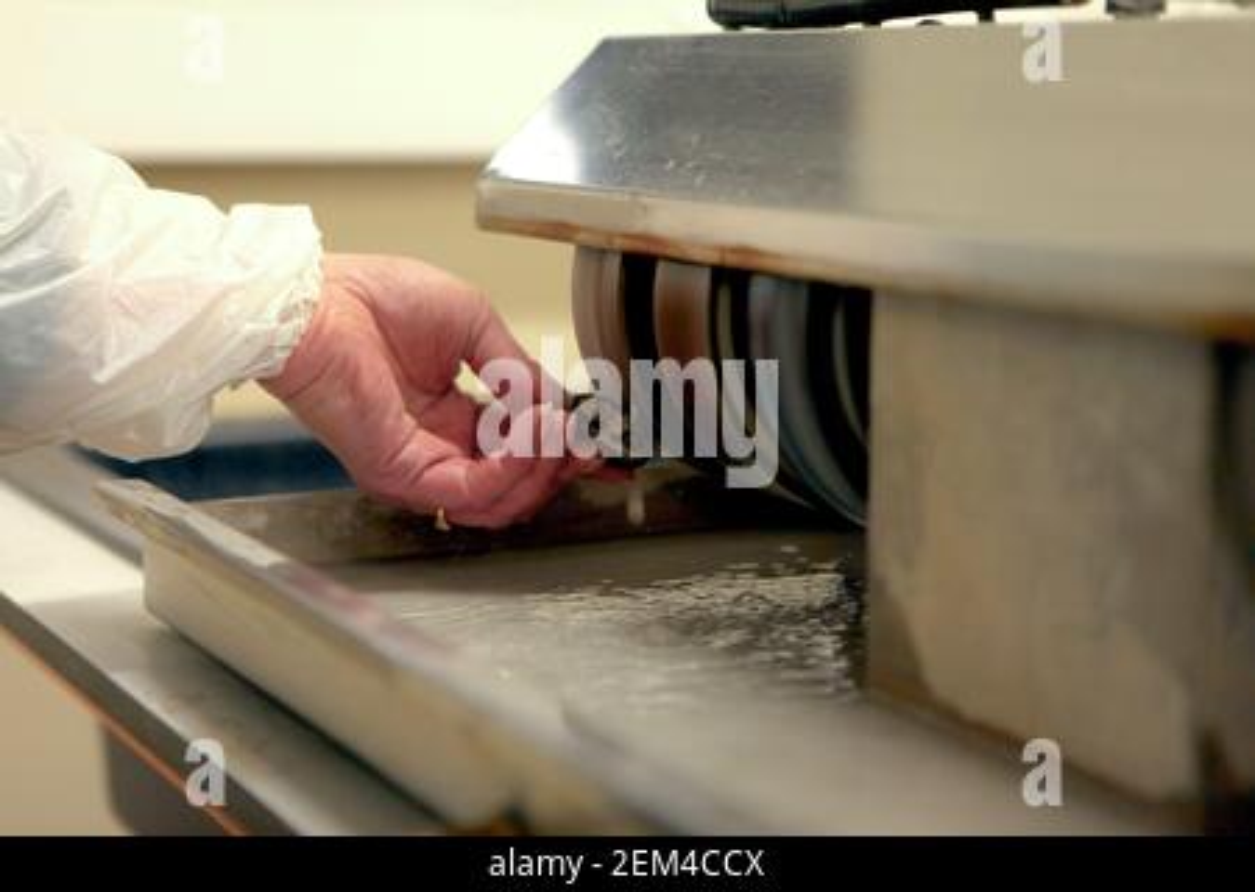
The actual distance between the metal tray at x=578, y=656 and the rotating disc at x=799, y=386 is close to 149 millimetres.
